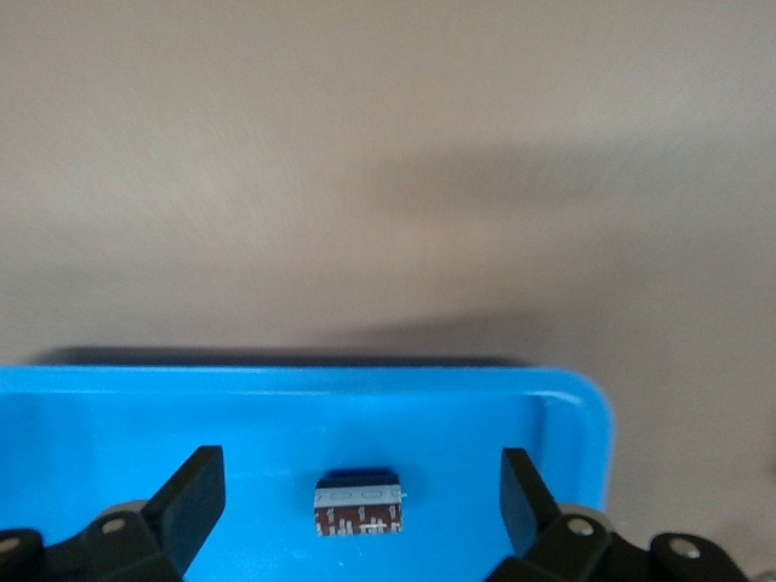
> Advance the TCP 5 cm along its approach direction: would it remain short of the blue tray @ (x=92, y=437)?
yes
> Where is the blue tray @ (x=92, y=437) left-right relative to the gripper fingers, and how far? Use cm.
left 15.7 cm
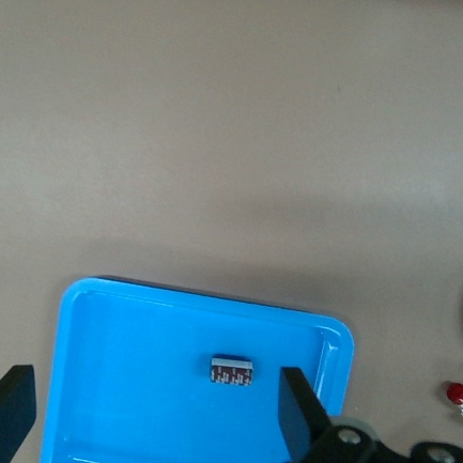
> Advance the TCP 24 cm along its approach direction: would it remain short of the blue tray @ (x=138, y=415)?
yes
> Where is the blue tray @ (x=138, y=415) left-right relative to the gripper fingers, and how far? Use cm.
left 4.5 cm
